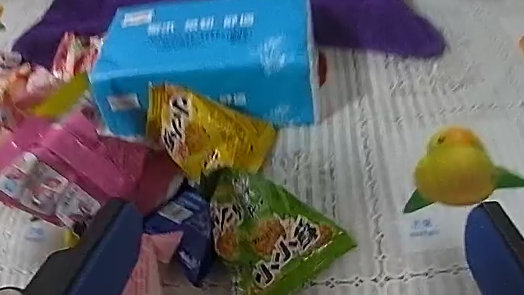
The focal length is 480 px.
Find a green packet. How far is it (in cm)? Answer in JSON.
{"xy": [278, 240], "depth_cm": 22.0}
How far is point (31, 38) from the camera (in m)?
0.39
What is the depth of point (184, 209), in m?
0.27
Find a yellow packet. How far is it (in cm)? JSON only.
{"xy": [205, 136], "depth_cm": 28.1}
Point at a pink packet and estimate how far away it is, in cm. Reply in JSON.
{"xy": [55, 171], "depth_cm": 23.9}
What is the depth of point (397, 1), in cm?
36.9
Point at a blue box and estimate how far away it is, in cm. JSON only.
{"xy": [216, 67], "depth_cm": 29.8}
